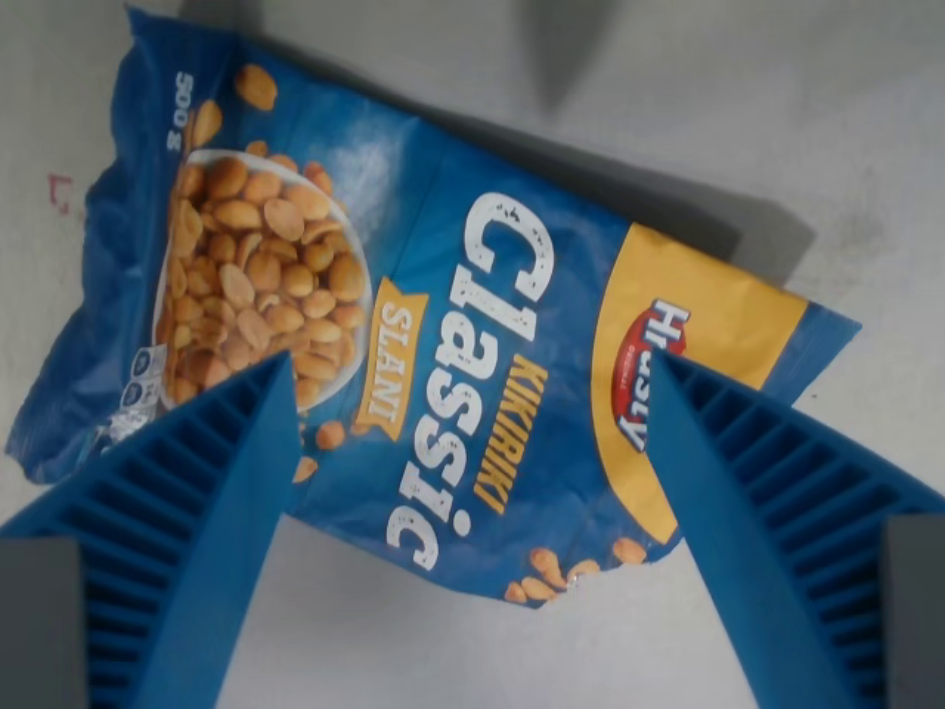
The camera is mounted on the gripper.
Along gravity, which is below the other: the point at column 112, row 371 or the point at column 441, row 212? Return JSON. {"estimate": "point at column 441, row 212"}
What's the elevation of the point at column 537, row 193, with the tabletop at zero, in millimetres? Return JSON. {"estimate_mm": 17}
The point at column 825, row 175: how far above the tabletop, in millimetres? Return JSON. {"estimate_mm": 0}
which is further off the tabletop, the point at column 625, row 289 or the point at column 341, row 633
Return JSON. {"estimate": "point at column 625, row 289"}
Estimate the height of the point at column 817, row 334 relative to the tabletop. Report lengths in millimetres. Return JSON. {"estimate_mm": 36}
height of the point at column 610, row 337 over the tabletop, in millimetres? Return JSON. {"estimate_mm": 25}
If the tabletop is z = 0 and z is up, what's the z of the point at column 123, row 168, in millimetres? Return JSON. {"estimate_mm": 31}
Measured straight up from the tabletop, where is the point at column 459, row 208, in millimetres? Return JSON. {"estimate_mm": 15}
